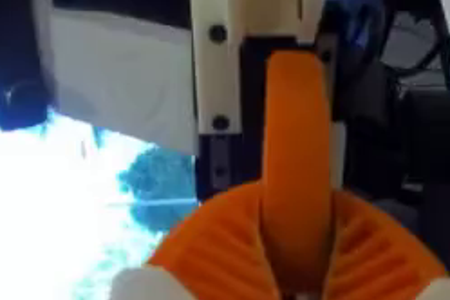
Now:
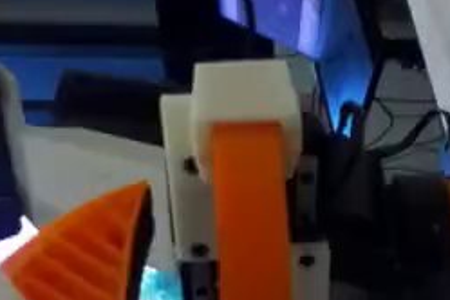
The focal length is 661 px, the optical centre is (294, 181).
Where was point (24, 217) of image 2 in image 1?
[50, 107]
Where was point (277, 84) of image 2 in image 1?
out of view
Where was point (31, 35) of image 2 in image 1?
out of view
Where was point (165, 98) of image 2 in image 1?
out of view
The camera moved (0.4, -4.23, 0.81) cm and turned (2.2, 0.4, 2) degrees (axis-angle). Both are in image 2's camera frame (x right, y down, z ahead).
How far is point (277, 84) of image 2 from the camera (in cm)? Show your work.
In image 1: out of view, so can't triangulate
Depth by eye: about 21.6 cm
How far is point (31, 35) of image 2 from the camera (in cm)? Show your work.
In image 1: out of view, so can't triangulate
Depth by eye: about 370.2 cm
